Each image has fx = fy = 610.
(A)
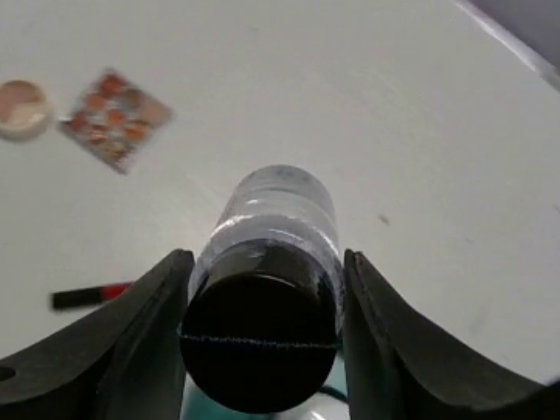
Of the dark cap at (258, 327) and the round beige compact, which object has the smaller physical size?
the dark cap
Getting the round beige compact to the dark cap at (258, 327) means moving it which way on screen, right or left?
right
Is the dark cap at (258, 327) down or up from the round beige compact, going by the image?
down
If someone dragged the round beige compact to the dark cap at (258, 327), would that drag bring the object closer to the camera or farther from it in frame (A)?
closer
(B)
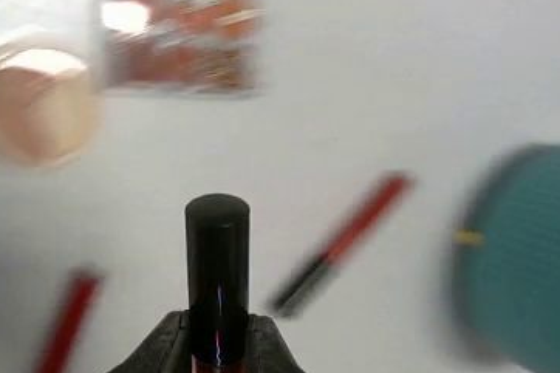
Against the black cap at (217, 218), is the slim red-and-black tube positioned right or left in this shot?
right
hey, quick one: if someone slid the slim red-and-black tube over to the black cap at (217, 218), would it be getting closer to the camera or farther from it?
closer
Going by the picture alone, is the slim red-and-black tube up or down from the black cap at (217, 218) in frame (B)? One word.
down
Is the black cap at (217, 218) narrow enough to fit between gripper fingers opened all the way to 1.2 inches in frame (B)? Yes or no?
yes
